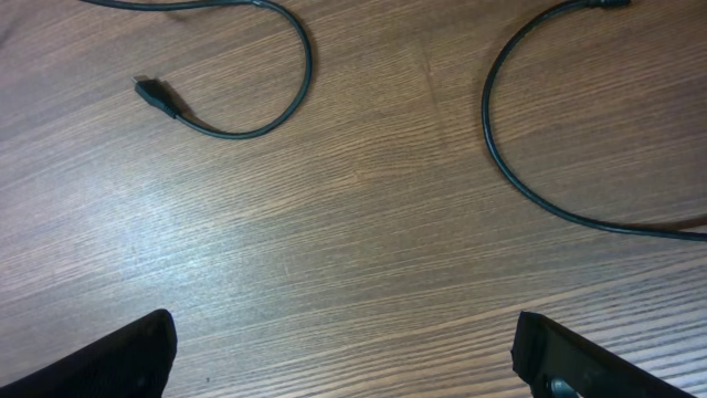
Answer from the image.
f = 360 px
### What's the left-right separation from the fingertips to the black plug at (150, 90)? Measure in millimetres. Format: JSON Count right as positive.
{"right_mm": -174}

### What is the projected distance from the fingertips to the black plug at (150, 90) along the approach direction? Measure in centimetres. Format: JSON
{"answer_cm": 24.5}

